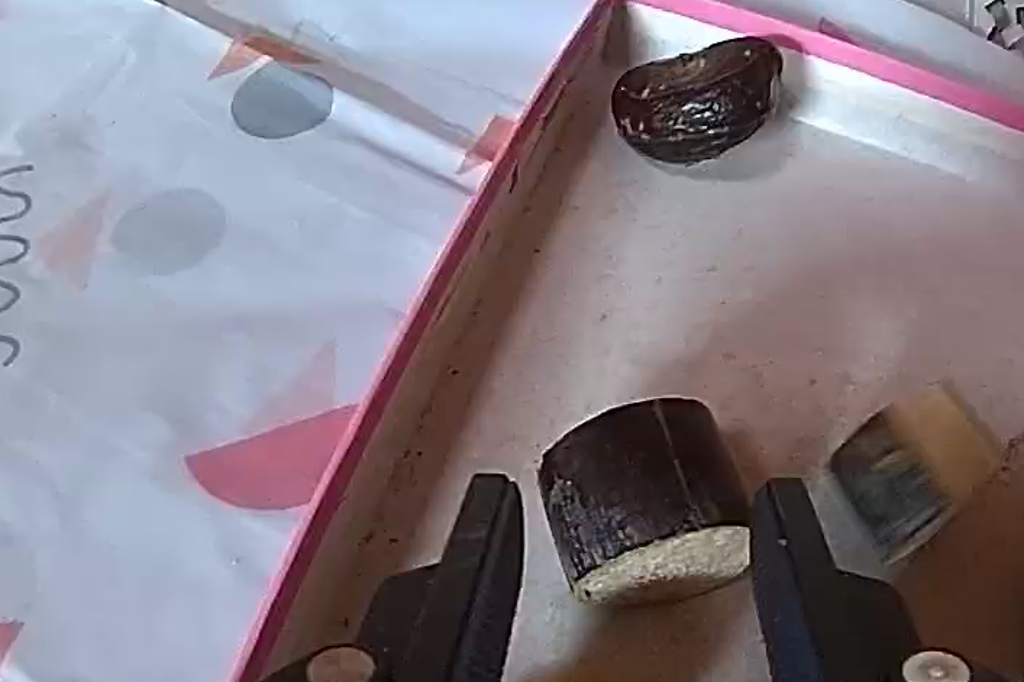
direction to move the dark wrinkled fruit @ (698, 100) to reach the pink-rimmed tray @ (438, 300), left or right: left
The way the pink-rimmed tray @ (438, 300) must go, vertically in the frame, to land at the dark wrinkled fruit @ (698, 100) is up.
